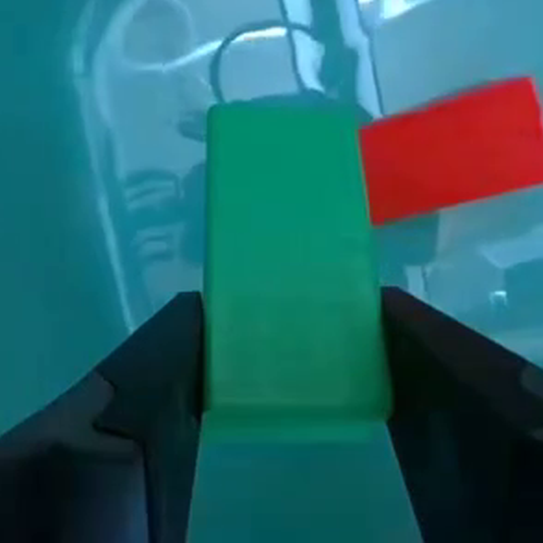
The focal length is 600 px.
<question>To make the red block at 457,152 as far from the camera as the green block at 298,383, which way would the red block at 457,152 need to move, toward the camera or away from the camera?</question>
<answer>toward the camera</answer>
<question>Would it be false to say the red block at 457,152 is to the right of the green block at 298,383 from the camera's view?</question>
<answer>no</answer>
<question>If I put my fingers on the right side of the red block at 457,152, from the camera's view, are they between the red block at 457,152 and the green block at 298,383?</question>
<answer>no</answer>
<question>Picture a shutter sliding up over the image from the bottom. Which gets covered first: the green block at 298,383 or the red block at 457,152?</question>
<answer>the green block</answer>
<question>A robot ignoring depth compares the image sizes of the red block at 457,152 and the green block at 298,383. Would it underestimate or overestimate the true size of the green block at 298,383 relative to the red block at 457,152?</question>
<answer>overestimate</answer>
